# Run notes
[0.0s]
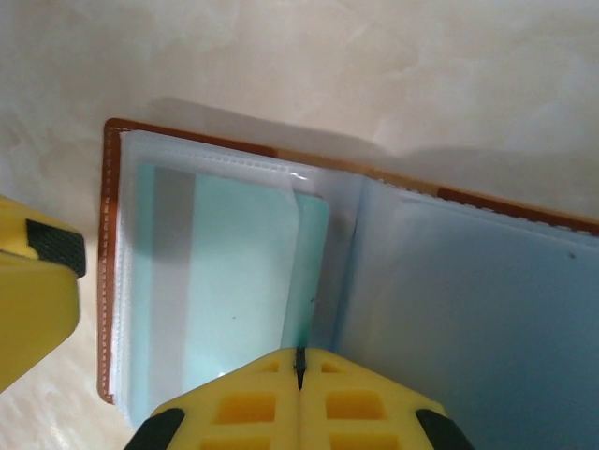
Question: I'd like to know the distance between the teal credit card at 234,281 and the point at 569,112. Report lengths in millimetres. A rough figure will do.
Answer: 85

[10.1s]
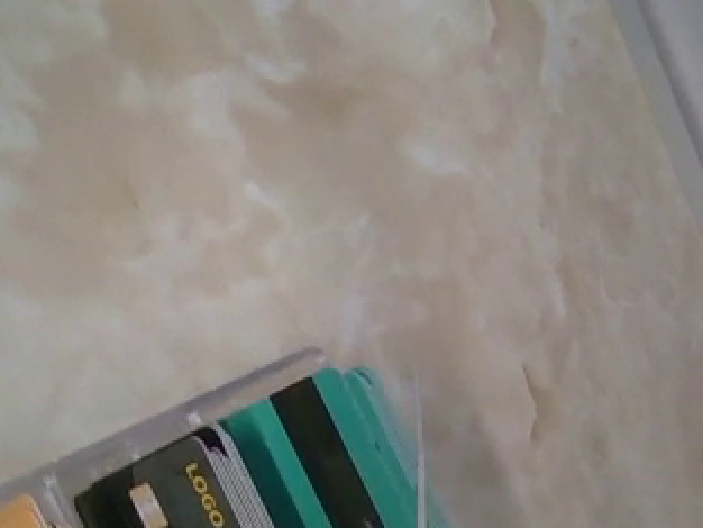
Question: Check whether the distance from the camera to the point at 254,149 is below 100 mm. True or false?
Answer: False

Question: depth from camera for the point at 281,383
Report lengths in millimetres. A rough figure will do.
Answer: 212

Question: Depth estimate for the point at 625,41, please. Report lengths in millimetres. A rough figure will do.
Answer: 389

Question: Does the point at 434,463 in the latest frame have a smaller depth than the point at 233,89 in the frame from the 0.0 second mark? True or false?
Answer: False

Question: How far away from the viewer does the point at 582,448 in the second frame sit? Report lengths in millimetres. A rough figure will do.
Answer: 313

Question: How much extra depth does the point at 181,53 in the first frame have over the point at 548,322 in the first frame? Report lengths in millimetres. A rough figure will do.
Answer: 33

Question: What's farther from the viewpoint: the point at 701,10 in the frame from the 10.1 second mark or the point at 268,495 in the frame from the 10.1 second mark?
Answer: point at 701,10 in the frame from the 10.1 second mark

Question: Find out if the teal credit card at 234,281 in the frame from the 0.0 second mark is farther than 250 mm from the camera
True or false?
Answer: False

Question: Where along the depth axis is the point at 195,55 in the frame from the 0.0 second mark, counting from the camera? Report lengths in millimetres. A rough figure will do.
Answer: 103

